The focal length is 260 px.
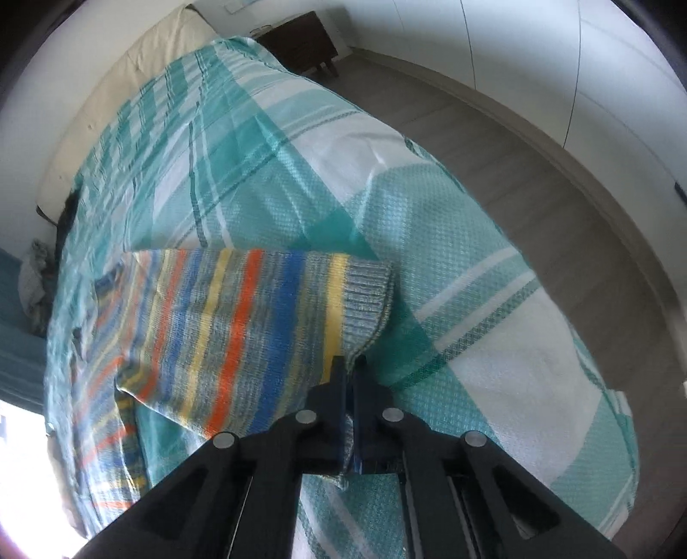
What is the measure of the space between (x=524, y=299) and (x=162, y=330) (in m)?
0.228

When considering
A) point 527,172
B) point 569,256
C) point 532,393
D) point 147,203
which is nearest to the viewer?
point 532,393

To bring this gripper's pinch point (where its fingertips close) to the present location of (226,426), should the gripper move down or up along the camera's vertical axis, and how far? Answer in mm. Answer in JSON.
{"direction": "down", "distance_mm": 34}

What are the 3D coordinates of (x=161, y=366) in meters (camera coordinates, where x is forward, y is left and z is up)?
(0.153, 0.133, -0.051)

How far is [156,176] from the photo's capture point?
0.975 feet

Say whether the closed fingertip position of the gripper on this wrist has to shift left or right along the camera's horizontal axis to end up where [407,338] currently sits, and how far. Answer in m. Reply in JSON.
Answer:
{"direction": "right", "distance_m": 0.025}

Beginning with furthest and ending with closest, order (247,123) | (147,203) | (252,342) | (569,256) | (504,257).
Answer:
(569,256) → (147,203) → (247,123) → (252,342) → (504,257)

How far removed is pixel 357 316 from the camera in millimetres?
117

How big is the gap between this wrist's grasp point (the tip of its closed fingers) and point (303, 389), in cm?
2.5

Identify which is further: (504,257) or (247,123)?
(247,123)

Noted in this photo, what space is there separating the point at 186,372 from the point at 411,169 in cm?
18.4

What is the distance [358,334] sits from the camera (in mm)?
114

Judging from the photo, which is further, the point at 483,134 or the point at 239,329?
the point at 483,134

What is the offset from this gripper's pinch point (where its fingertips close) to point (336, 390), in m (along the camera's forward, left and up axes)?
(-0.035, 0.004, 0.002)

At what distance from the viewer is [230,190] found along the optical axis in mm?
181

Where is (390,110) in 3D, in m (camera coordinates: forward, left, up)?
(0.860, -0.178, 0.741)

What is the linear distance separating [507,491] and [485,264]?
0.094 m

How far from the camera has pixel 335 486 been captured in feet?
0.318

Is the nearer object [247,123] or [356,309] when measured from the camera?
[356,309]

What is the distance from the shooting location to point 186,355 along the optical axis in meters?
0.146

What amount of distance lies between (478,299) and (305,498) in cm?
12.2

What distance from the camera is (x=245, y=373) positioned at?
0.417 feet

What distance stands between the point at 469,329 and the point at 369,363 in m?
0.045

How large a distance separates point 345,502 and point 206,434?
0.277ft

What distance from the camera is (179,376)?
0.470 feet

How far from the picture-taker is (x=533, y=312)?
9.7cm

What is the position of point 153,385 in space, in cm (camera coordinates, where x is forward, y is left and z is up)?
(15.1, 14.3, -6.6)
